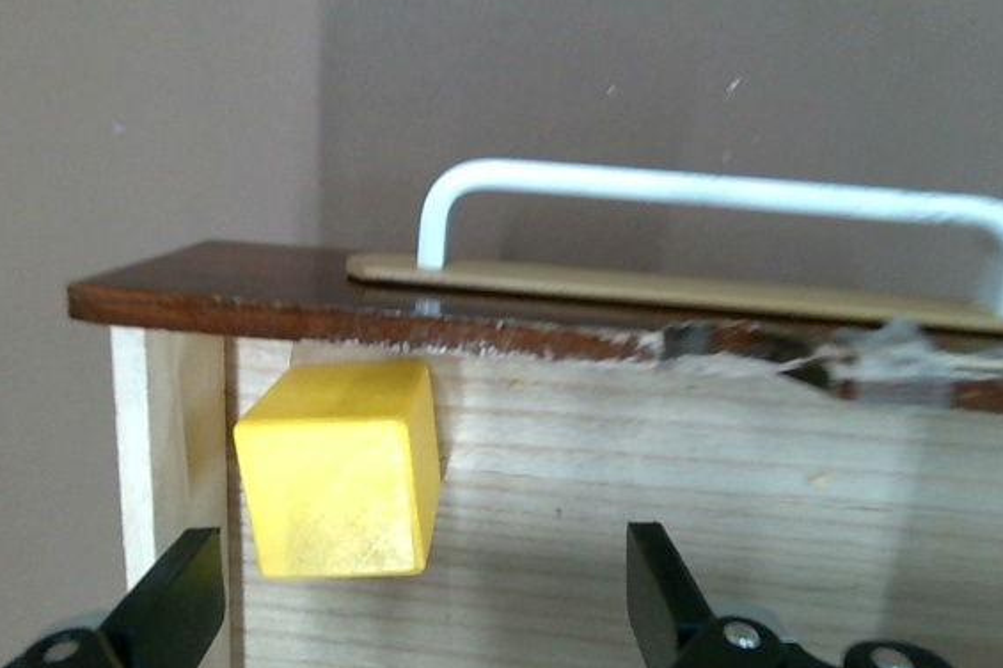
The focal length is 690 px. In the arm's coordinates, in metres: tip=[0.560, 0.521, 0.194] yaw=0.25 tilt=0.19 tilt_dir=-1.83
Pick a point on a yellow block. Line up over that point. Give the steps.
Yellow block: at (338, 448)
Spot straight below the gripper: (458, 397)
Offset right in the picture ≈ -0.028 m
Offset up in the picture ≈ 0.009 m (as if seen from straight overhead; perspective puts the point's pixel below the landing spot)
Picture right, in the arm's axes = (cos(yaw), sin(yaw)) = (cos(0.25), sin(0.25)) = (0.969, 0.247)
Picture up, in the arm's axes = (-sin(yaw), cos(yaw)) = (-0.247, 0.969)
Move = offset right × picture right + offset up × picture up = -0.028 × (0.969, 0.247) + 0.009 × (-0.247, 0.969) = (-0.029, 0.002) m
Goal = tip + move = (0.560, 0.521) + (-0.029, 0.002) = (0.531, 0.523) m
Length of the move = √((-0.029)² + 0.002²) = 0.029 m
Lined up before moving (within 0.02 m)? 0.029 ≥ 0.02, so no
